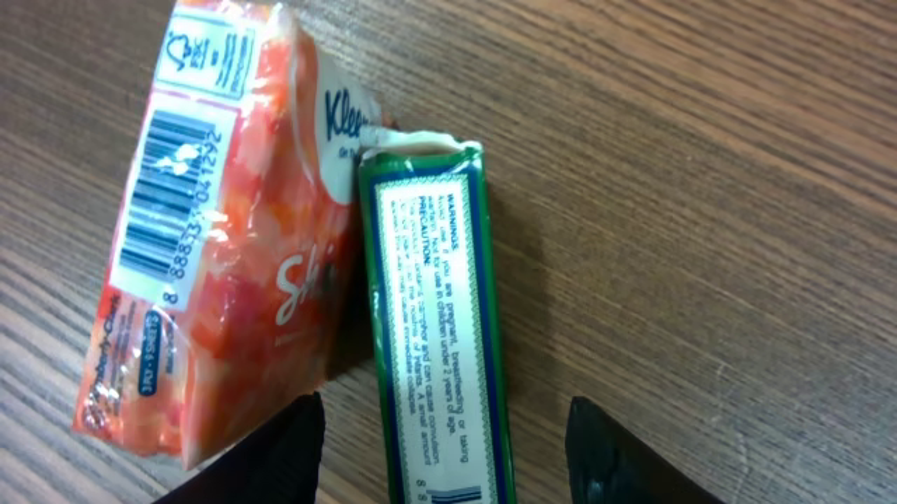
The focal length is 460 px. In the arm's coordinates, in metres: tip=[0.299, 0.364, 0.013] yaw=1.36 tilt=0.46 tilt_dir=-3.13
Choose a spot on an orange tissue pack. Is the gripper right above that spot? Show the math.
Orange tissue pack: pixel (234, 242)
Where the gripper would land: (443, 417)
Gap right in the image ≈ -0.029 m
Gap up in the image ≈ 0.036 m
Image right, in the arm's axes = (cos(yaw), sin(yaw)) = (cos(1.36), sin(1.36)) = (0.209, 0.978)
Image up, in the arm's axes = (-sin(yaw), cos(yaw)) = (-0.978, 0.209)
Move = gap right * image right + gap up * image up = -0.029 * (0.209, 0.978) + 0.036 * (-0.978, 0.209) = (-0.041, -0.021) m
New position = tip + move = (0.299, 0.364) + (-0.041, -0.021) = (0.258, 0.343) m
Distance to move = sqrt((-0.041)^2 + (-0.021)^2) = 0.046 m
Lined up (within 0.02 m)? 0.046 >= 0.02, so no
